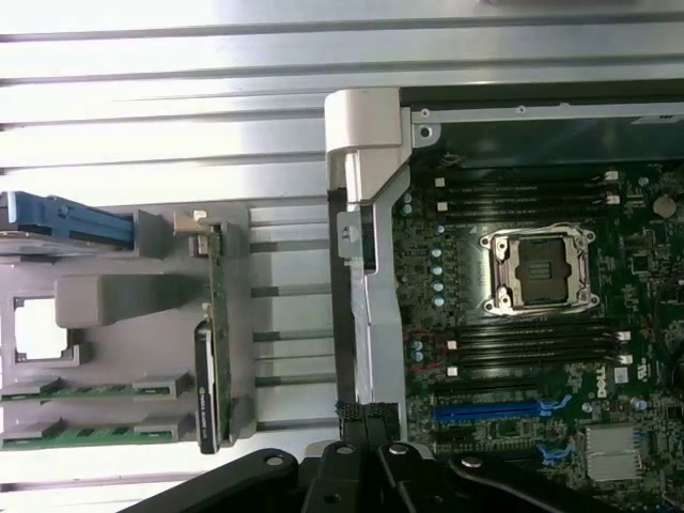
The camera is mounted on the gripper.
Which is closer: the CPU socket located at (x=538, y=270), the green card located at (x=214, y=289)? The green card
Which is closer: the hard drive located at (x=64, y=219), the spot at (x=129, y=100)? The hard drive located at (x=64, y=219)
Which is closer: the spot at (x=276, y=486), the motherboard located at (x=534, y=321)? The spot at (x=276, y=486)
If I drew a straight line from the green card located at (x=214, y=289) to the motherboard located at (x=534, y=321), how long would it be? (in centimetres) Around 27 cm
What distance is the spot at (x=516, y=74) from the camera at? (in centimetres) Around 38 cm
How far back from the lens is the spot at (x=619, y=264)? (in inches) Around 14 in
